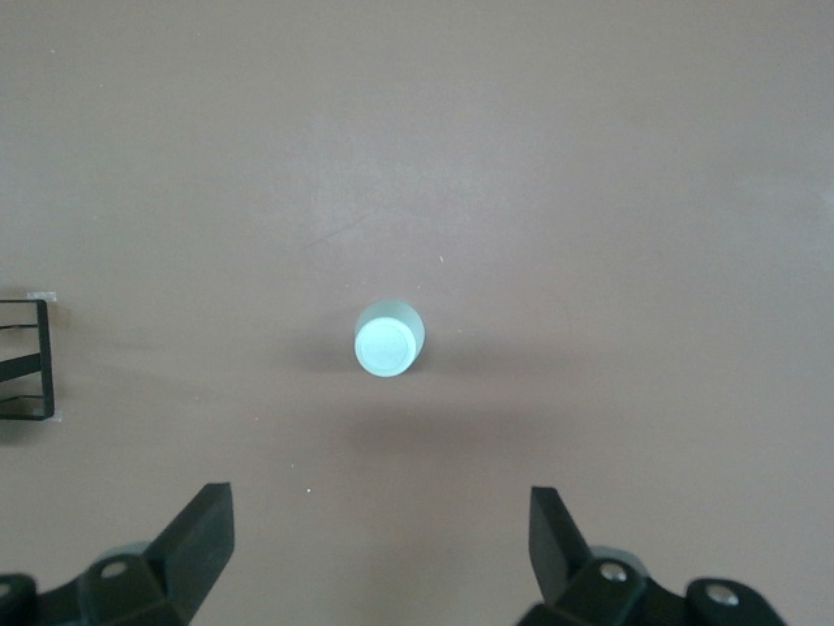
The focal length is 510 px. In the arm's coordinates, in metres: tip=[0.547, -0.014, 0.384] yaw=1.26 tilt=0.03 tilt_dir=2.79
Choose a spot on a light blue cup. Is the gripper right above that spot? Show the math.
Light blue cup: pixel (388, 338)
Where the gripper would land: (405, 352)
Gap right in the picture ≈ -0.015 m
Gap up in the picture ≈ 0.013 m
Picture right, in the arm's axes = (cos(yaw), sin(yaw)) = (cos(1.26), sin(1.26)) = (0.306, 0.952)
Picture up, in the arm's axes = (-sin(yaw), cos(yaw)) = (-0.952, 0.306)
Move = gap right * picture right + gap up * picture up = -0.015 * (0.306, 0.952) + 0.013 * (-0.952, 0.306) = (-0.017, -0.010) m
Target = tip + move = (0.547, -0.014) + (-0.017, -0.010) = (0.530, -0.024) m
Length of the move = sqrt((-0.017)^2 + (-0.010)^2) = 0.01972 m
Lined up (within 0.02 m)? 0.01972 < 0.02, so yes
